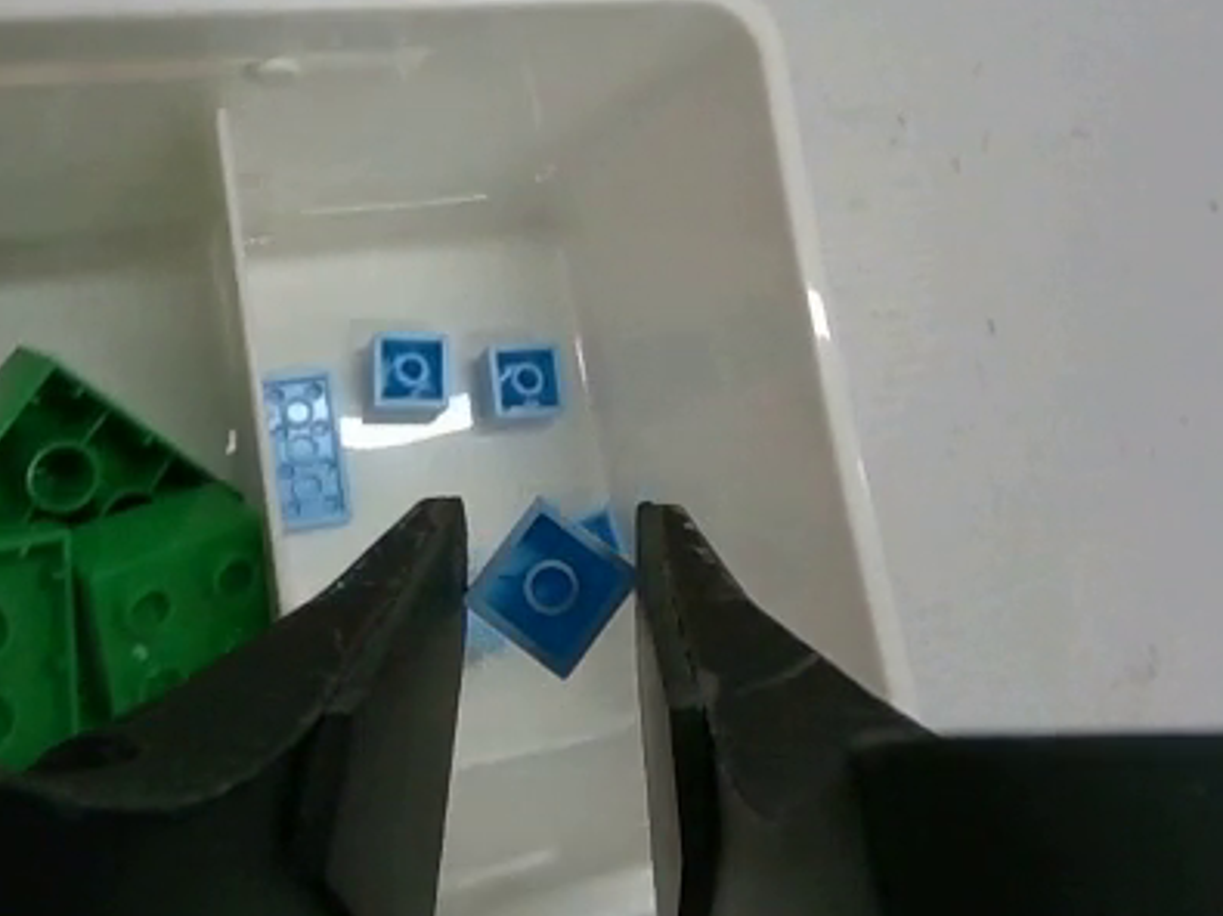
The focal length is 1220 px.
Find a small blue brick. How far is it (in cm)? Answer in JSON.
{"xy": [304, 419], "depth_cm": 25.1}
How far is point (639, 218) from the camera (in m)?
0.24
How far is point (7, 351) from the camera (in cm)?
24.0
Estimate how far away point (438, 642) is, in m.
0.12
